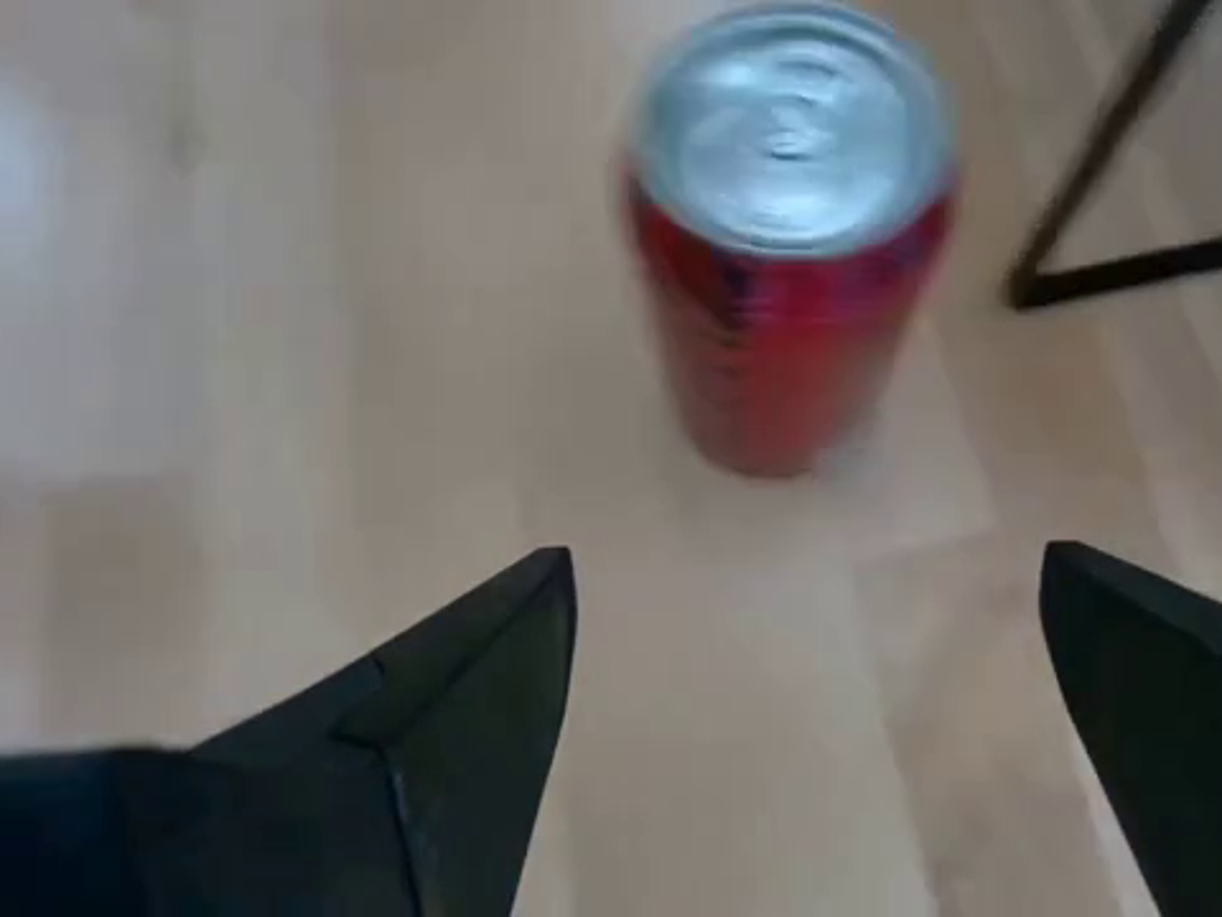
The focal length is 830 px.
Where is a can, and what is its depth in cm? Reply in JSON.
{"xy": [790, 230], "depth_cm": 13.8}
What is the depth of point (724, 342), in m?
0.164
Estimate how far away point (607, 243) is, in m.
0.277
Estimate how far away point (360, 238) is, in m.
0.278
